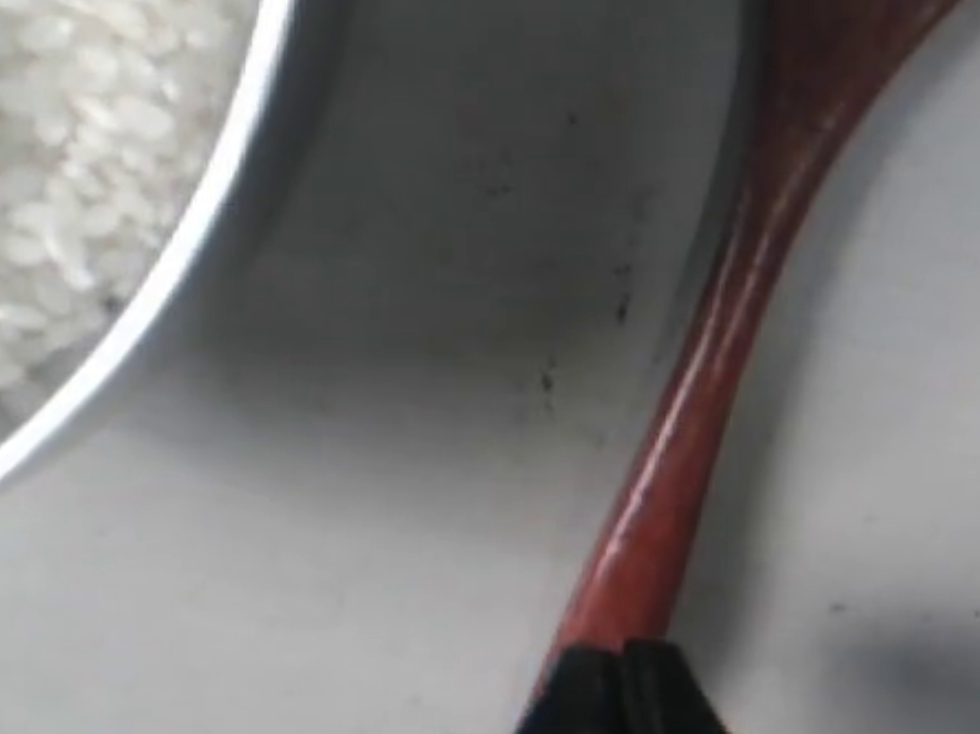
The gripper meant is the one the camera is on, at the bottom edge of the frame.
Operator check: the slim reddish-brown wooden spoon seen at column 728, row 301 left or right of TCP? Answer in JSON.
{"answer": "right"}
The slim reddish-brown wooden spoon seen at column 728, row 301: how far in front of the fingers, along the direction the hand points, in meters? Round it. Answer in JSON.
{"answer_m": 0.03}
